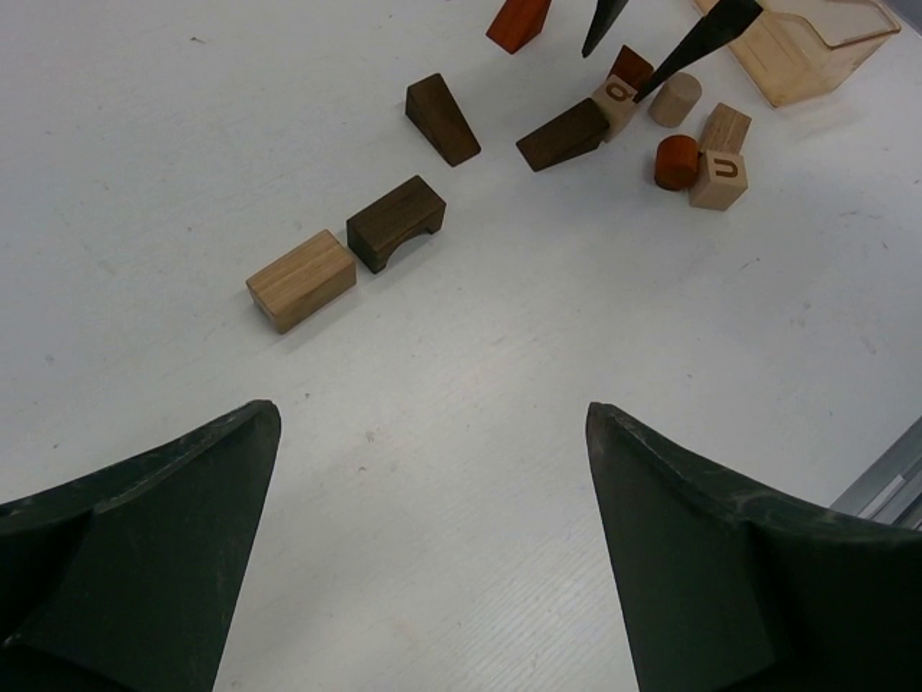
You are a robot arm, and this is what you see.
Q1. In image pixels, stepping by dx = x of the tan wooden cylinder located at [680, 92] minus x of the tan rectangular wooden block located at [314, 273] moves you which way, right or left?
A1. right

Q2. Suppose the picture is reflected across a vertical line. Would the tan rectangular wooden block located at [314, 273] then sit to the left or right of the tan wooden cylinder located at [680, 92]?
A2. right

